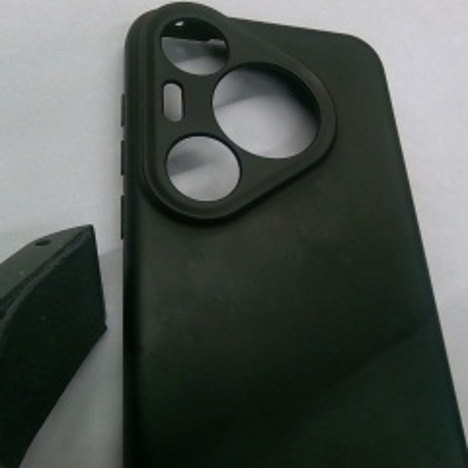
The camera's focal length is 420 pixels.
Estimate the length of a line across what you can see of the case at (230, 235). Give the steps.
Physical span ≈ 7.7 cm
Opposite edges: (121, 236), (420, 234)
Apparent span = √((420 - 121)² + (236 - 234)²) = 299 px
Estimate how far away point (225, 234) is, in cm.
10.1
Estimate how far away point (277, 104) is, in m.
0.13
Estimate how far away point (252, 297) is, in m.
0.10
